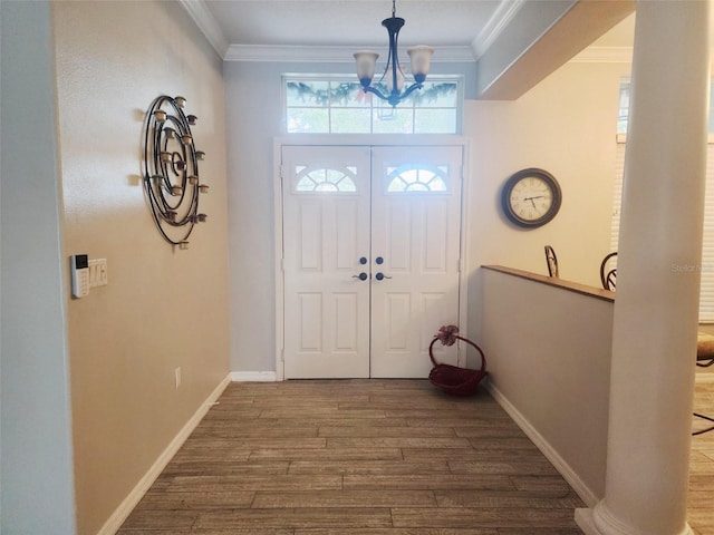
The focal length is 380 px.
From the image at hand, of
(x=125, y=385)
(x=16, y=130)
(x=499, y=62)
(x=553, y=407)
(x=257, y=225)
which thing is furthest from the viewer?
(x=257, y=225)

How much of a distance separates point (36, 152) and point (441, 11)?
2641 millimetres

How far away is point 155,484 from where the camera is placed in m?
2.04

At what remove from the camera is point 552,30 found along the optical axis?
86.6 inches

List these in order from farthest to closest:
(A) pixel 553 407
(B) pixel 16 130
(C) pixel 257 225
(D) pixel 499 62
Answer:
(C) pixel 257 225
(D) pixel 499 62
(A) pixel 553 407
(B) pixel 16 130

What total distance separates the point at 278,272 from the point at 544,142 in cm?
263

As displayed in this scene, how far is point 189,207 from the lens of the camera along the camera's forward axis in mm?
2557

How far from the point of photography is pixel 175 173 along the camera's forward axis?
2.33m

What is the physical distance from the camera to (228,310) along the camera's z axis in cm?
339

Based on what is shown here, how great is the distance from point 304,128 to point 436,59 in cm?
131

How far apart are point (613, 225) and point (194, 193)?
3559mm

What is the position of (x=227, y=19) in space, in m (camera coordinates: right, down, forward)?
(-0.98, -1.86, 2.86)

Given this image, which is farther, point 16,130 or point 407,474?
point 407,474

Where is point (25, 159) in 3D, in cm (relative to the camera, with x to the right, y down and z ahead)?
(-121, -39, 138)

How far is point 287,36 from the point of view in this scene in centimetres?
308

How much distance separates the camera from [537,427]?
2.45 meters

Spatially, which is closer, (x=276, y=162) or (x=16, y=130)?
(x=16, y=130)

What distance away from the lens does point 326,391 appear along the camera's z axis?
3.23 m

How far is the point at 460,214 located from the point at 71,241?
2.83m

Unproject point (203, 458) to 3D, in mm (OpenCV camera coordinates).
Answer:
(-914, 1141, 2268)

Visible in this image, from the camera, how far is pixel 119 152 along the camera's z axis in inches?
69.9

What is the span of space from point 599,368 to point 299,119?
2.94 m
